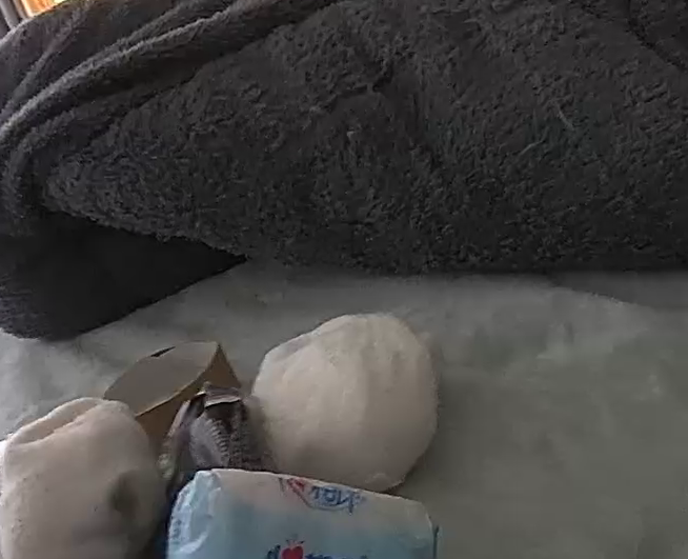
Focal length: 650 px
Next, the distance between point [543, 540] and point [66, 137]. Measure in mm. Return JSON.
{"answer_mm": 277}
Does point [66, 137] fall at a range of less than 200 mm from the camera? Return JSON.
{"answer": false}
For this image, determine the depth of point [410, 547]. Measure in mm. Return JSON.
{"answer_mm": 113}
If you stretched a string from point [410, 547] straight to point [667, 181], how long would it be (mm)? Return JSON.
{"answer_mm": 187}
Given 270 mm, is point [543, 540] nearer the camera than that? Return JSON.
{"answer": true}
Camera-wise, point [490, 267] or point [667, 181], which is closer? Return JSON.
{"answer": "point [667, 181]"}
What's the distance from my viewpoint to point [450, 43] (mm)? Return JSON.
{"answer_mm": 277}
